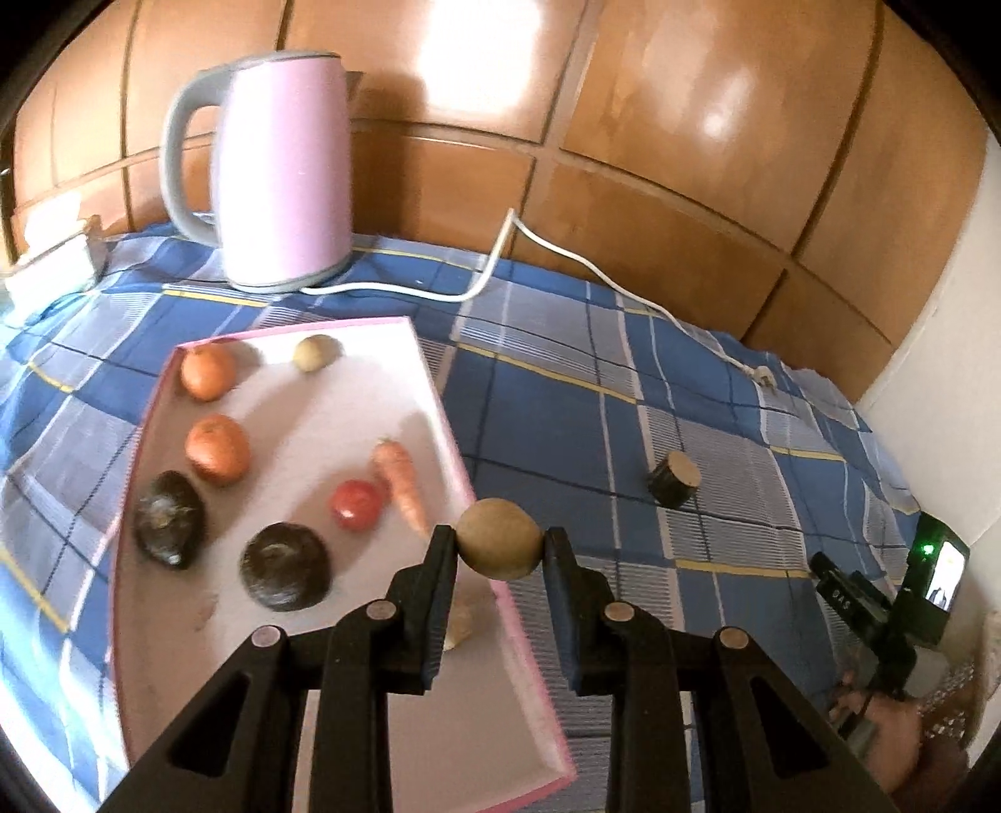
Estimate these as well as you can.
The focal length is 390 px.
### Measure the width of the dull skin at pixel x=499, y=543 from the image. Use cm. Format: JSON
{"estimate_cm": 2.8}

### What's the depth of the small tan fruit at pixel x=316, y=352 in this frame (cm)? Format: JSON
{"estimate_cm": 24.6}

### Compare the shallow pink tray at pixel x=432, y=404 with the red tomato at pixel x=357, y=504: which one is closer to the camera? Format: JSON
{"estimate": "red tomato"}

### what depth is the carrot at pixel x=401, y=482 at
Use cm. Format: JSON
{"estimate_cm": 19.6}

### What is the depth value of the dull skin at pixel x=499, y=543 (cm)? Format: JSON
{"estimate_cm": 10.9}

